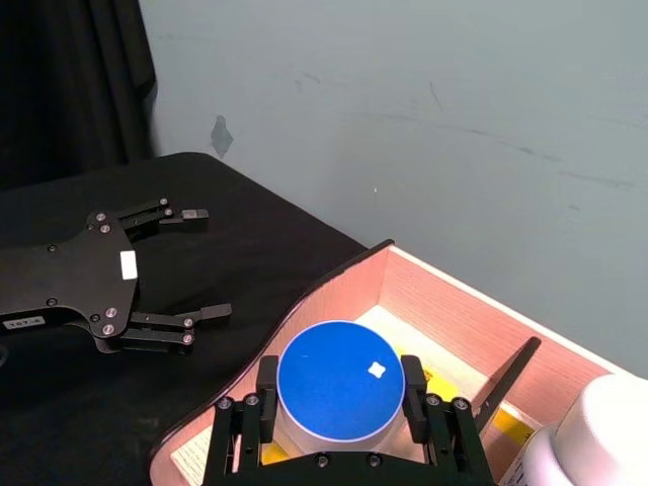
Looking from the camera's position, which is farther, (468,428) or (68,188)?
(68,188)

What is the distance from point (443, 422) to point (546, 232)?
0.287 metres

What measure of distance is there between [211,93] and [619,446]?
68.8cm

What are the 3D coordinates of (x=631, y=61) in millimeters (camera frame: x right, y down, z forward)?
(215, -126, 274)

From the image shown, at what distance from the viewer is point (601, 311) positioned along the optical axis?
1.138 feet

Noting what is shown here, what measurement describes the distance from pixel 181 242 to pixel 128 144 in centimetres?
43.9

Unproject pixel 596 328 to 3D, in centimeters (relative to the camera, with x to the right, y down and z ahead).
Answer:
(24.8, 7.7, 35.6)

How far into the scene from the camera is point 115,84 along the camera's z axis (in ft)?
2.458

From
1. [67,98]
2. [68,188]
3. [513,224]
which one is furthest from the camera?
[67,98]

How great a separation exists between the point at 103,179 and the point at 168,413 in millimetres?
458

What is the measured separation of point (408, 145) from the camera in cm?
42.7

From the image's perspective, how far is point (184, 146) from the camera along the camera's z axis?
803 mm

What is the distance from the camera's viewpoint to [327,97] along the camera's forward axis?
1.590ft

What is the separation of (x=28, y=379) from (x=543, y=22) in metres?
0.496

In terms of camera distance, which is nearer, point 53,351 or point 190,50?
point 53,351

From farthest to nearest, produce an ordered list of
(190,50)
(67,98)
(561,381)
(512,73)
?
(67,98) → (190,50) → (512,73) → (561,381)

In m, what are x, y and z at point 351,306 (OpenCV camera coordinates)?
(0.021, 0.043, 0.274)

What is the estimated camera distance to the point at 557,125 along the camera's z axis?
320 millimetres

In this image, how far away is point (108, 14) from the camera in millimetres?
700

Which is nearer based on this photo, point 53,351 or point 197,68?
point 53,351

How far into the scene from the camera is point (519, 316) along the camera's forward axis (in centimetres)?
22.8

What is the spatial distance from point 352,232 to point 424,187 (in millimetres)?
137

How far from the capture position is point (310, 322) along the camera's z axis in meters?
0.244
